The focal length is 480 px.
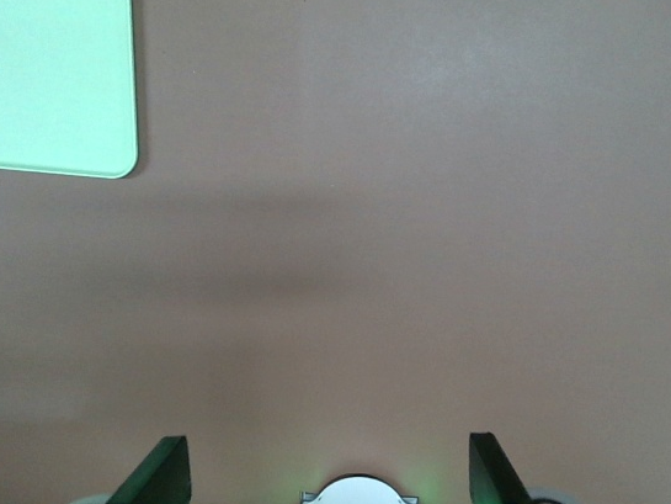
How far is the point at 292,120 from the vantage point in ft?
1.943

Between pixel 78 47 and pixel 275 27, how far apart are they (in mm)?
237

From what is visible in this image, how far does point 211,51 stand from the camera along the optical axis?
57.8cm

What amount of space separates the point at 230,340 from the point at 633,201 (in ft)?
1.865

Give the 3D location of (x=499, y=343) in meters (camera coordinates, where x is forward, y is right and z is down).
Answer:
(0.651, 0.229, 0.128)

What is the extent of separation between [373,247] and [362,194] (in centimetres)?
7.1

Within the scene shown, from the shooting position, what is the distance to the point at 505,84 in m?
0.561

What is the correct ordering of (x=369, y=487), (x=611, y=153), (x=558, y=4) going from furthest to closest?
(x=369, y=487) > (x=611, y=153) > (x=558, y=4)

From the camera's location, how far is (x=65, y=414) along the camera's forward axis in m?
0.735

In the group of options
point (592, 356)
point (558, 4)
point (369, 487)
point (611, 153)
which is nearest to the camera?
point (558, 4)

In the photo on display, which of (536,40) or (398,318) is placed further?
(398,318)

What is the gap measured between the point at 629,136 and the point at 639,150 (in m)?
0.023

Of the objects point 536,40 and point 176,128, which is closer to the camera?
point 536,40

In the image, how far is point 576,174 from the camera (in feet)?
1.912

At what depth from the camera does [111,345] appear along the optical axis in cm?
69.6

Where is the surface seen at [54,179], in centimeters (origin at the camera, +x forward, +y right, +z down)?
(63.5, -36.3, -9.4)

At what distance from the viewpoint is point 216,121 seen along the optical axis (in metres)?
0.599

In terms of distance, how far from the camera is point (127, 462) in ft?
2.466

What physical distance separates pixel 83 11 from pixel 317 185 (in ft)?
1.098

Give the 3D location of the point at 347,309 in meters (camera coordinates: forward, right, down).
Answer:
(0.654, 0.017, 0.080)

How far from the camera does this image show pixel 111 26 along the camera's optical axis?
0.576m

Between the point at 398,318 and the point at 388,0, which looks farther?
the point at 398,318

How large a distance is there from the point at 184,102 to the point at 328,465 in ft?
1.823
